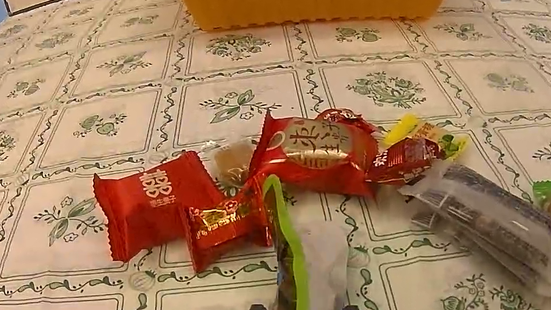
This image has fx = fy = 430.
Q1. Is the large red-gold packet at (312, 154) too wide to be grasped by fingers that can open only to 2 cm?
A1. yep

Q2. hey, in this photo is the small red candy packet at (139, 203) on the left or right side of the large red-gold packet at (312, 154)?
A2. left

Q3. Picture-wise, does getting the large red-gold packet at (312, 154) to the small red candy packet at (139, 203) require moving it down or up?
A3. down

